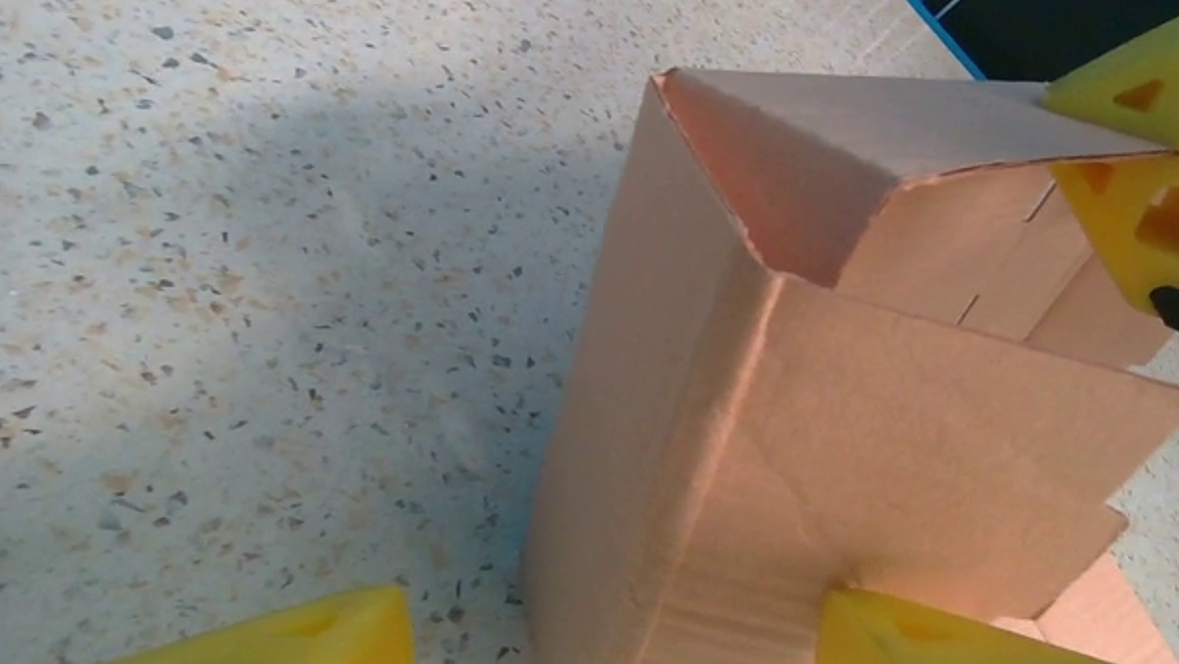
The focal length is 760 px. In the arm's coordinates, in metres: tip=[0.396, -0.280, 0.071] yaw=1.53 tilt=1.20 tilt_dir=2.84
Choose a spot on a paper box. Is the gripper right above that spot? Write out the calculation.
Paper box: pixel (857, 448)
Going straight down, the gripper lands at: (613, 627)
Error right in the picture ≈ 0.008 m
Error up in the picture ≈ 0.010 m
Picture right, in the arm's axes = (cos(yaw), sin(yaw)) = (cos(1.53), sin(1.53)) = (0.041, 0.999)
Picture up, in the arm's axes = (-sin(yaw), cos(yaw)) = (-0.999, 0.041)
Move = error right × picture right + error up × picture up = 0.008 × (0.041, 0.999) + 0.010 × (-0.999, 0.041) = (-0.010, 0.008) m
New position = tip + move = (0.396, -0.280) + (-0.010, 0.008) = (0.386, -0.272) m
Distance to move = √((-0.010)² + 0.008²) = 0.013 m
Lined up (within 0.02 m)? 0.013 < 0.02, so yes
